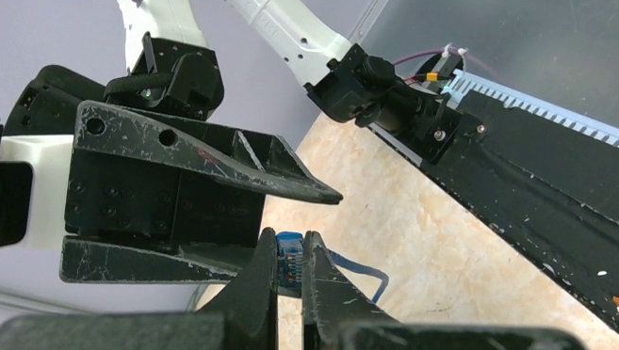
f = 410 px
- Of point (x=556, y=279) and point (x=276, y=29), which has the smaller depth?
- point (x=556, y=279)
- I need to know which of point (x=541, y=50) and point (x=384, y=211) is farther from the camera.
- point (x=384, y=211)
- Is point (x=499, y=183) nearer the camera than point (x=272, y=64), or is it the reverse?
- point (x=499, y=183)
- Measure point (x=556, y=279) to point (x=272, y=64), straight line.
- 24 in
